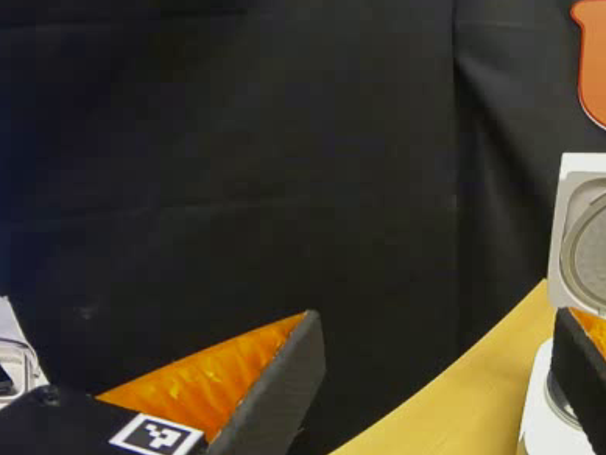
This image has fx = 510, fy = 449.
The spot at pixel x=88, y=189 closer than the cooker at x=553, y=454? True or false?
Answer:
False
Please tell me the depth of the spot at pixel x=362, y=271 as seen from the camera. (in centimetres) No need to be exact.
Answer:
Looks like 94 cm.
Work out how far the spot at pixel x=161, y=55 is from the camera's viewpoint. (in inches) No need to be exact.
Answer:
I'd estimate 25 in.
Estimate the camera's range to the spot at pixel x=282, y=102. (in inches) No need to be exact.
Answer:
The depth is 30 in.
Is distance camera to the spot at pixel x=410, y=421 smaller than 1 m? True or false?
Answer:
True
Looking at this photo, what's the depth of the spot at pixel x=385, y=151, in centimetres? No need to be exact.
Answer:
Its depth is about 89 cm.
